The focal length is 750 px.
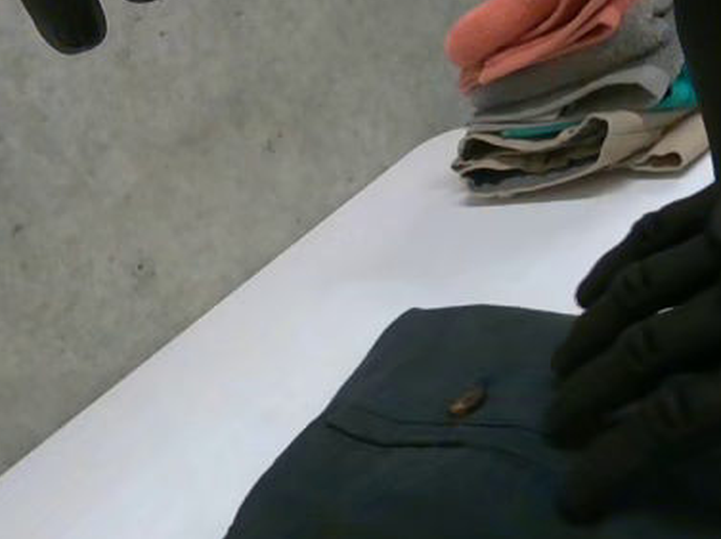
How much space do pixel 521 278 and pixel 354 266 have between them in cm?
20.7

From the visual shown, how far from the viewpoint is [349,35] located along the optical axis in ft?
2.96

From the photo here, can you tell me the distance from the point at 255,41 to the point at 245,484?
0.53 m

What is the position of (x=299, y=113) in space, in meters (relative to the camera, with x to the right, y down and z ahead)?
(-0.070, -0.179, 0.851)

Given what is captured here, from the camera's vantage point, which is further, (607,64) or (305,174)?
(305,174)

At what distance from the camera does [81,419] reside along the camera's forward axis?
0.67m

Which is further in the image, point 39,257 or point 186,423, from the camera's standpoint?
point 39,257

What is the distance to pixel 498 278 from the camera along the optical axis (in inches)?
20.70

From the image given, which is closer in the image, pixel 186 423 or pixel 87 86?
pixel 186 423

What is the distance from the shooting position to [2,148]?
0.64 metres

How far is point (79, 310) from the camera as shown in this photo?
0.69 metres

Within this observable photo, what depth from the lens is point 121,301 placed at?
711 millimetres

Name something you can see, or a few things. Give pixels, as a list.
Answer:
- small button (467, 402)

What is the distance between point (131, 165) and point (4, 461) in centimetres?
28.4

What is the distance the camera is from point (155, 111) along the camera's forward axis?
73.5cm

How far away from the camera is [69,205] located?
0.68 m

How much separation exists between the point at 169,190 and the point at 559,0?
1.344 feet

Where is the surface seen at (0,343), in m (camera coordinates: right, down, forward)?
(-0.304, 0.062, 0.641)
